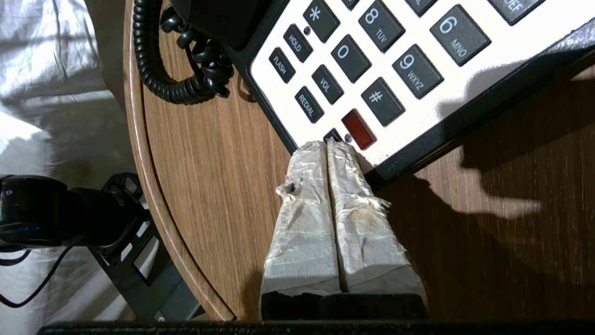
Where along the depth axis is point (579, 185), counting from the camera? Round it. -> Approx. 0.11 meters.
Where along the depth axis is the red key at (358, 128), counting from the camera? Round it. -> Approx. 0.11 meters.
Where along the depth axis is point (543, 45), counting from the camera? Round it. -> Approx. 0.08 meters.
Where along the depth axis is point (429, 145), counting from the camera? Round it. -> Approx. 0.10 meters.
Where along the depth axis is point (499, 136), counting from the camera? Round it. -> Approx. 0.12 meters.
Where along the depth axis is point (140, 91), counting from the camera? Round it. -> Approx. 0.26 meters.
